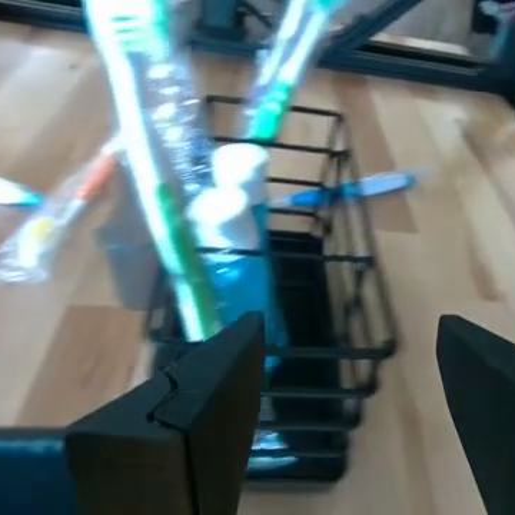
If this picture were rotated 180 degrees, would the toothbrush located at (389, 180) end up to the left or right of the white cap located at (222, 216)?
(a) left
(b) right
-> a
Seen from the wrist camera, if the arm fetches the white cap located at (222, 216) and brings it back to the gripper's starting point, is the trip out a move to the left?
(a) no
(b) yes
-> b
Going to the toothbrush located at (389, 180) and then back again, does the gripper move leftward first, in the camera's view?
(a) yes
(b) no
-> b
